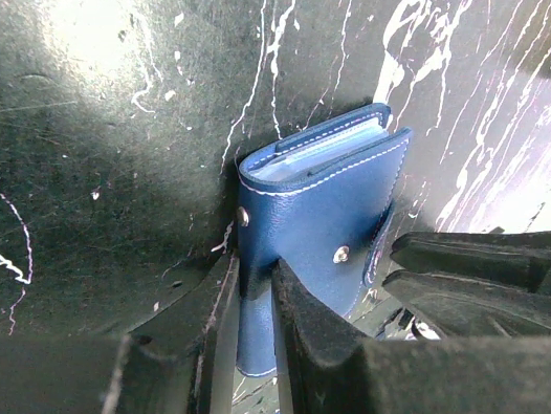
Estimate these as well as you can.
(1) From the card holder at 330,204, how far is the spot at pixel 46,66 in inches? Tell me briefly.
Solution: roughly 4 in
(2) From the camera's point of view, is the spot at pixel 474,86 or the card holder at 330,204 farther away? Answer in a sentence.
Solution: It's the spot at pixel 474,86.
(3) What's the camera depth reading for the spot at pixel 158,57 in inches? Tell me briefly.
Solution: Depth: 3 in.
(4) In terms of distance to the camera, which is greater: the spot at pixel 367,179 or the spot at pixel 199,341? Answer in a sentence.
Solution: The spot at pixel 367,179 is further.
